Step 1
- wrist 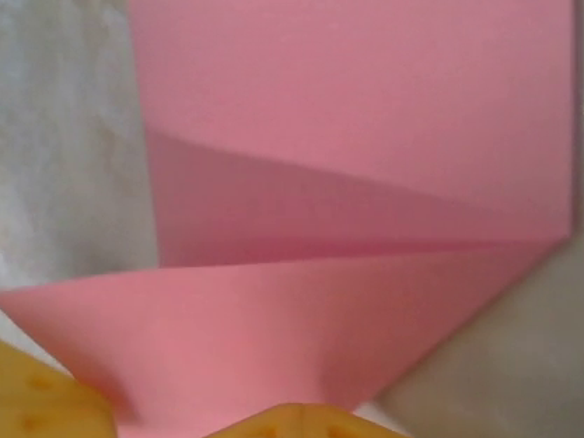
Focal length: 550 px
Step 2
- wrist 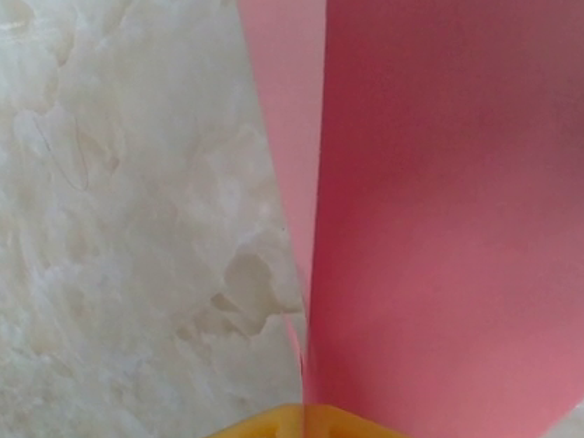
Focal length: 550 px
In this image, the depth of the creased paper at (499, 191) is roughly 0.120 metres.
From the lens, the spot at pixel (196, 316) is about 0.218 metres away.
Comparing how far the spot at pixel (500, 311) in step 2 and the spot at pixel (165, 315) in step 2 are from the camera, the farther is the spot at pixel (165, 315) in step 2.
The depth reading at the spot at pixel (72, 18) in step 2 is 0.199 metres.
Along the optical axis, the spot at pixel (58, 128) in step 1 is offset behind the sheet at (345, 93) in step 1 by 0.069 metres.
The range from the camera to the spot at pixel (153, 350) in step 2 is 0.251 metres.
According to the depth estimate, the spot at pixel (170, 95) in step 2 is 0.181 metres from the camera.
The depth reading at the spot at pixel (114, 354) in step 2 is 0.280 metres.
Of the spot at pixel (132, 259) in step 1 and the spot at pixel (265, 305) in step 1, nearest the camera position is the spot at pixel (265, 305) in step 1.
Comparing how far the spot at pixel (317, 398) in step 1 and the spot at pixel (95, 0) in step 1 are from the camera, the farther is the spot at pixel (95, 0) in step 1.
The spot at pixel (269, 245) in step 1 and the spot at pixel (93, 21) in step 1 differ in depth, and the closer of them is the spot at pixel (269, 245) in step 1.
